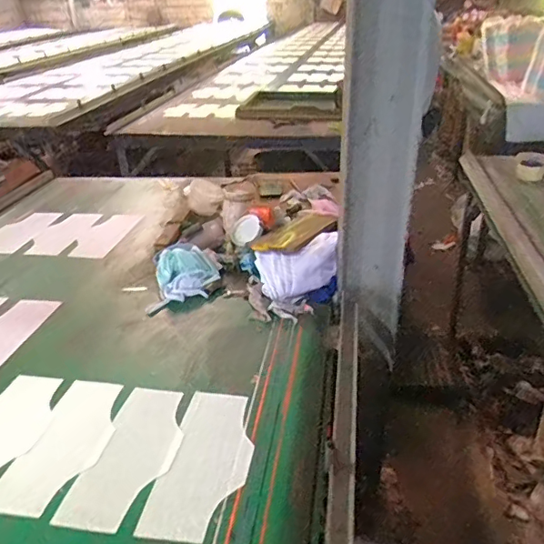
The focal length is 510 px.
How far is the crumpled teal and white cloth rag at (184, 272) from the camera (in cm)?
126.6
